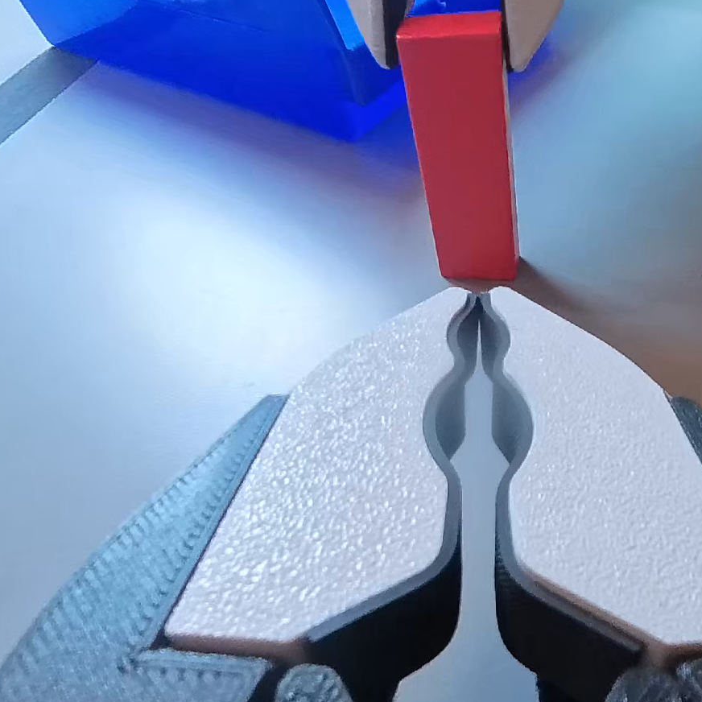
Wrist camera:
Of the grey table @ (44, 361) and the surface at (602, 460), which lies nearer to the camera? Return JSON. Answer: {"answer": "surface at (602, 460)"}
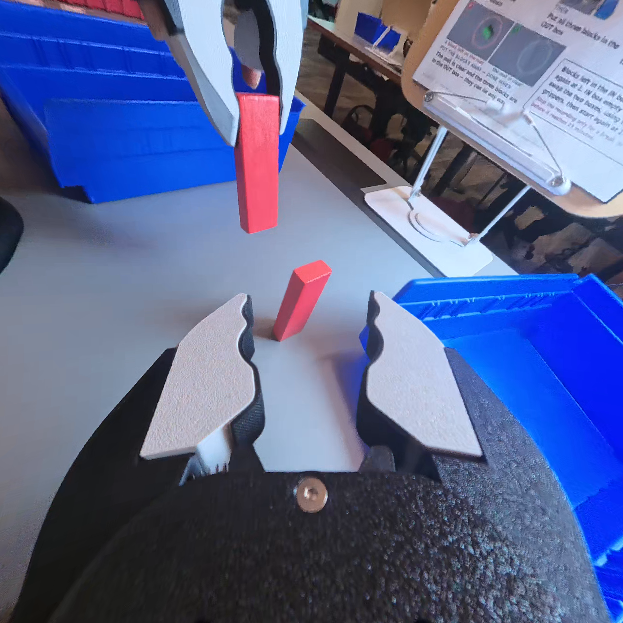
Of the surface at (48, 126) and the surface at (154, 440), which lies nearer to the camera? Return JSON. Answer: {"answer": "surface at (154, 440)"}
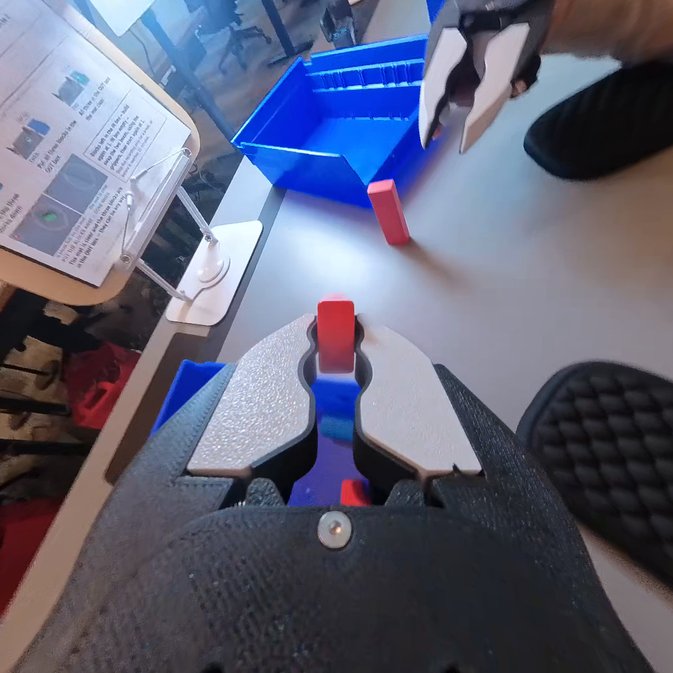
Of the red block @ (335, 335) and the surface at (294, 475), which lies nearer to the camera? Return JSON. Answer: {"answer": "surface at (294, 475)"}
